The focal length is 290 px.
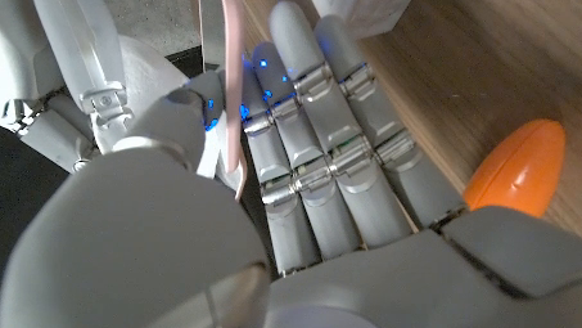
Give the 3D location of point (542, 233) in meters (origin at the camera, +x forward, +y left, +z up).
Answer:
(0.058, -0.053, -0.014)

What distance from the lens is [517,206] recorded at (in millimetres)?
147

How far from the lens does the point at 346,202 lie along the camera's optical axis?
9.6 centimetres

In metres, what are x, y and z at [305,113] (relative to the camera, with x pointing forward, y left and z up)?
(0.110, -0.006, 0.017)

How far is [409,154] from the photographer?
0.307 ft

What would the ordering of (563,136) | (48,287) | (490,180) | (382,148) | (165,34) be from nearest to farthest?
(48,287) < (382,148) < (563,136) < (490,180) < (165,34)

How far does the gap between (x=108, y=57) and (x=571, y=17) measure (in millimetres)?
218

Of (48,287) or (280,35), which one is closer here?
(48,287)

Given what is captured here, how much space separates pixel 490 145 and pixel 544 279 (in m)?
0.15

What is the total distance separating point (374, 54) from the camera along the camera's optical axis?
25.0 centimetres

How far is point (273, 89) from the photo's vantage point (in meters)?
0.12

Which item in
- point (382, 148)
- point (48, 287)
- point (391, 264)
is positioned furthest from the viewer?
point (382, 148)

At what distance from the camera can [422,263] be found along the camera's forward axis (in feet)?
0.20

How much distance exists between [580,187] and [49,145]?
29.5cm

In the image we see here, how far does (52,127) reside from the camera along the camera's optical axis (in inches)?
6.92

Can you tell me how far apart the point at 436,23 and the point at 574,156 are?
0.11 m

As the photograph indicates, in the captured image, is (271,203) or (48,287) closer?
(48,287)

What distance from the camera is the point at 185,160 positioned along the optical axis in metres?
0.07

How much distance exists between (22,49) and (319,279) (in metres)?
0.19

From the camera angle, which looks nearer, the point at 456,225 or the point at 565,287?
the point at 565,287

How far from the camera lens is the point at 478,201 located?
0.528ft

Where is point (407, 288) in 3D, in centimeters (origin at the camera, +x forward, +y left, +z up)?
(5.8, -2.5, -2.4)

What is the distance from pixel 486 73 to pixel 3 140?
1040 millimetres
